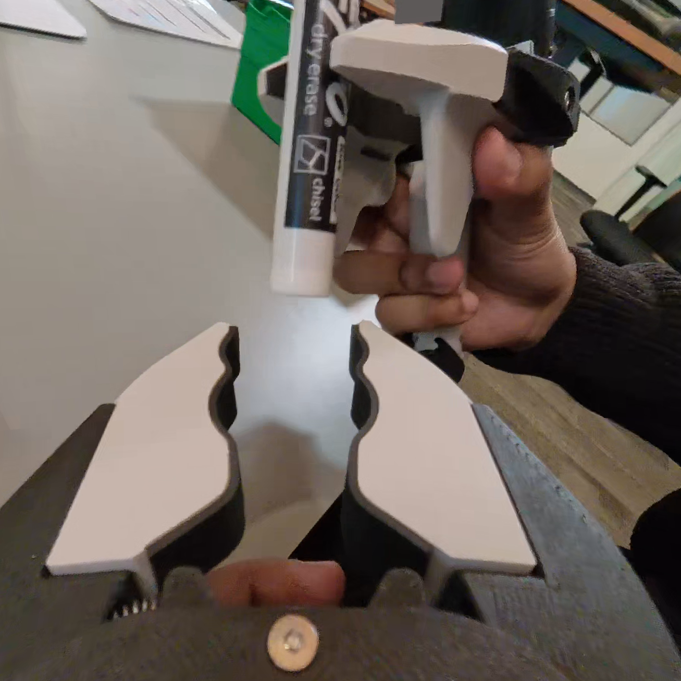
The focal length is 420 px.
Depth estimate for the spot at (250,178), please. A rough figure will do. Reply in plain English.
39 cm, roughly.
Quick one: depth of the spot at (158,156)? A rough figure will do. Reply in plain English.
Roughly 33 cm.
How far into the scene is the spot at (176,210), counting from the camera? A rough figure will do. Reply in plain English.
Maybe 30 cm.
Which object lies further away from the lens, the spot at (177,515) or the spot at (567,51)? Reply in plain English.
The spot at (567,51), I'd say.
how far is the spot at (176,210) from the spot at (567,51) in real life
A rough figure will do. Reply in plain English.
Best guess: 174 cm.
